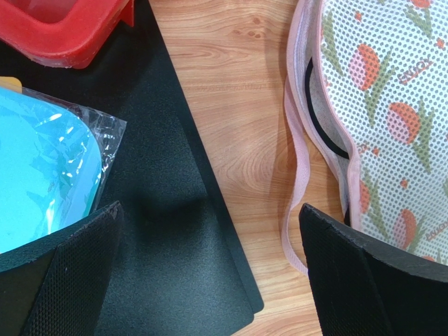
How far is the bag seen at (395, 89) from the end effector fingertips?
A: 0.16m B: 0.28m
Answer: A
